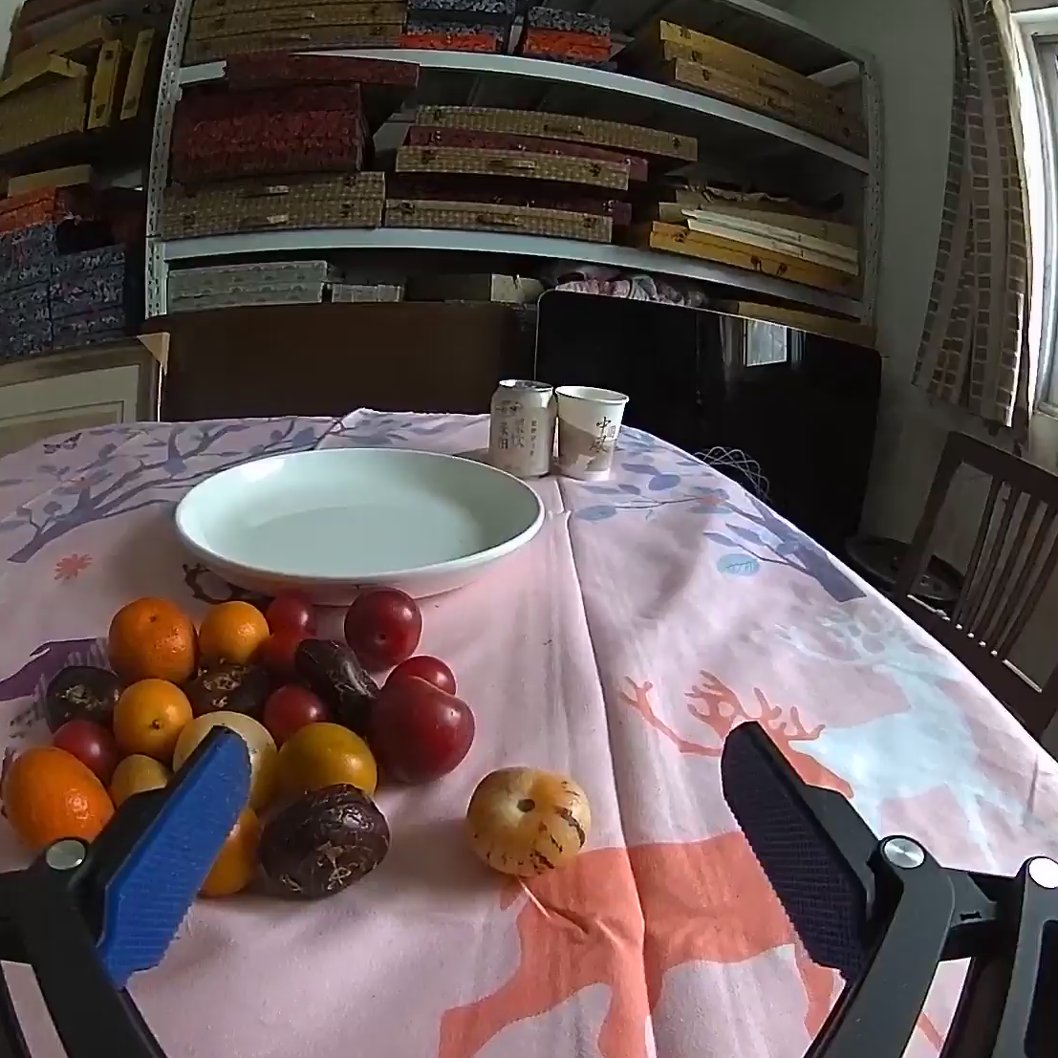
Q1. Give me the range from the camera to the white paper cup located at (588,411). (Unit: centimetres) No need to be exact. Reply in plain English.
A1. The range from the camera to the white paper cup located at (588,411) is 54 centimetres.

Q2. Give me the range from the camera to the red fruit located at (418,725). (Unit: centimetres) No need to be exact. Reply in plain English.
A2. The range from the camera to the red fruit located at (418,725) is 21 centimetres.

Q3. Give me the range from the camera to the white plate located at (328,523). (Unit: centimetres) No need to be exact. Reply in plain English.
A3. The range from the camera to the white plate located at (328,523) is 43 centimetres.

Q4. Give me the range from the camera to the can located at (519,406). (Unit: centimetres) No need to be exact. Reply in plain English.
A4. The range from the camera to the can located at (519,406) is 54 centimetres.

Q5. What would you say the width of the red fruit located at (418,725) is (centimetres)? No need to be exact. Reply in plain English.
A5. The span of the red fruit located at (418,725) from edge to edge is 4 centimetres.

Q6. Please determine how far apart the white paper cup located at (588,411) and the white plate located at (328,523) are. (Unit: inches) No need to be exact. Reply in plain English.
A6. The white paper cup located at (588,411) and the white plate located at (328,523) are 10 inches apart.

